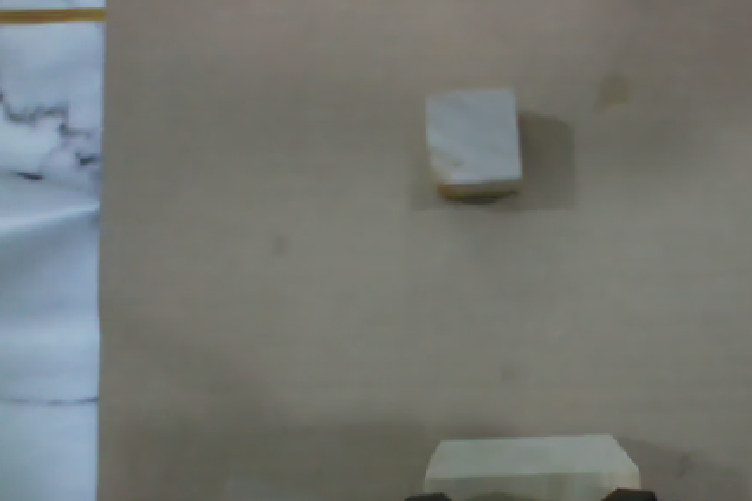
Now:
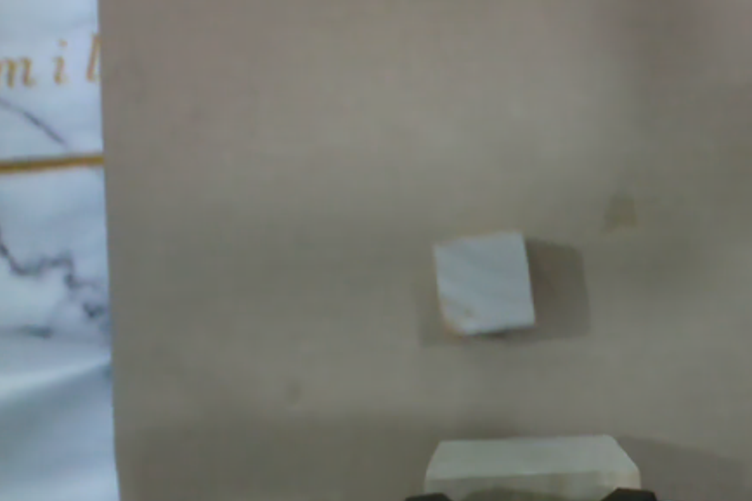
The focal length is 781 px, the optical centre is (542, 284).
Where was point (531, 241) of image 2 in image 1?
[521, 108]
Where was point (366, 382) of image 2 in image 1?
[352, 243]
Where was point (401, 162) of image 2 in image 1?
[397, 27]
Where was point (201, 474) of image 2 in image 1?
[184, 324]
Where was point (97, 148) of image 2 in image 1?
[100, 3]
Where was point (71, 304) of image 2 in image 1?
[64, 152]
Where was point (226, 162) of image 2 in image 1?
[224, 18]
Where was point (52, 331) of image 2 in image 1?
[43, 177]
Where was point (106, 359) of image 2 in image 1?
[95, 207]
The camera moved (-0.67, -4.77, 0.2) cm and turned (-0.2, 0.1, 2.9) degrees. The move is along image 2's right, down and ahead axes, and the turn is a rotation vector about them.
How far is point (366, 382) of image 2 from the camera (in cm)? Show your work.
In image 1: (352, 243)
Lens distortion: small
Without the rotation = (352, 243) rotated by (0.2, -0.1, -2.9) degrees = (349, 250)
Shift in y = 250 - 382 = -132 px
Pixels from centre = 250 - 284 = -34 px
Depth = (focal length * move down - pixels from centre * move ahead) / shift = (781 * (-4.77) - (-34) * 0.2) / (-132) = (-3725.37 - (-6.8)) / (-132) = -3718.57 / (-132) = 28.2 cm
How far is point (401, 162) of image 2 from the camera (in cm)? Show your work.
In image 1: (397, 27)
Lens distortion: small
Without the rotation = (397, 27) rotated by (0.2, -0.1, -2.9) degrees = (383, 32)
Shift in y = 32 - 162 = -130 px
Pixels from centre = 32 - 284 = -252 px
Depth = (focal length * move down - pixels from centre * move ahead) / shift = (781 * (-4.77) - (-252) * 0.2) / (-130) = (-3725.37 - (-50.4)) / (-130) = -3674.97 / (-130) = 28.3 cm
